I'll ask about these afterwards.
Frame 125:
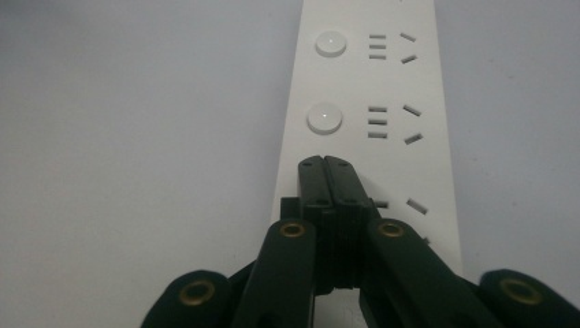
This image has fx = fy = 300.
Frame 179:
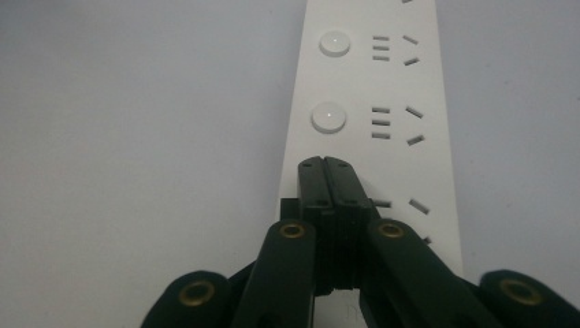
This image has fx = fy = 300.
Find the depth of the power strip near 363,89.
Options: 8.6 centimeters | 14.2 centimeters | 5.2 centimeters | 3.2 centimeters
14.2 centimeters
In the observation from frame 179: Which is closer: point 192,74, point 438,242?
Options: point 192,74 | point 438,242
point 438,242
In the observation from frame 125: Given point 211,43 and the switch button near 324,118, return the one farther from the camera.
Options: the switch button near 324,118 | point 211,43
point 211,43
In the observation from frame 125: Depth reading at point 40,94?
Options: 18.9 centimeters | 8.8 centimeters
18.9 centimeters
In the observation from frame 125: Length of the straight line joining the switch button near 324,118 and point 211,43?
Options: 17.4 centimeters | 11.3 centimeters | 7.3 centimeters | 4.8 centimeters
11.3 centimeters
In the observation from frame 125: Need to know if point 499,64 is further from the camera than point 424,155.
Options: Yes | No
Yes
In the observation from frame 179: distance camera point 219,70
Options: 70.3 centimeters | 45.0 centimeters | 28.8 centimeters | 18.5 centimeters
18.5 centimeters
